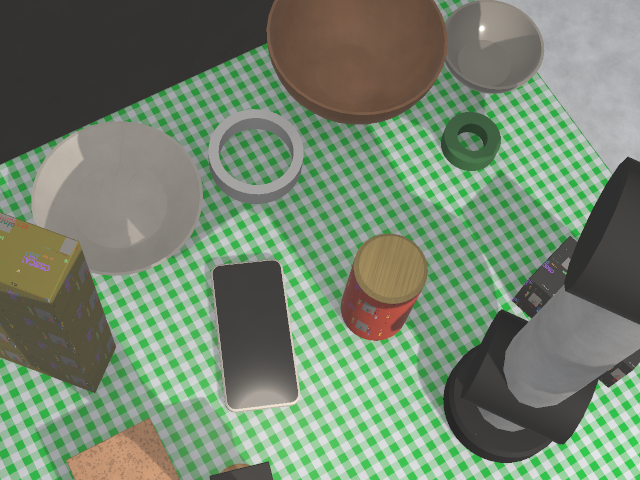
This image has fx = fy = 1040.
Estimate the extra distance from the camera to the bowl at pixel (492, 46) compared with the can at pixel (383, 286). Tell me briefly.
Roughly 9.6 inches.
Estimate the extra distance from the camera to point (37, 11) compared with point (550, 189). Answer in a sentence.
It's 11.2 inches farther away.
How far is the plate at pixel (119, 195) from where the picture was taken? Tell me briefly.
About 41.2 inches from the camera.
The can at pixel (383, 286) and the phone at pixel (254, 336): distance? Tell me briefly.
About 6.2 inches apart.
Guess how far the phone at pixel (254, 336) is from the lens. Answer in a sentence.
Its depth is about 39.3 inches.
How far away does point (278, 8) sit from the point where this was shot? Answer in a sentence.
That's 42.2 inches.
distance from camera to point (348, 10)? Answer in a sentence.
I'd say 44.4 inches.
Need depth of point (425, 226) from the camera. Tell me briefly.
41.9 inches from the camera.
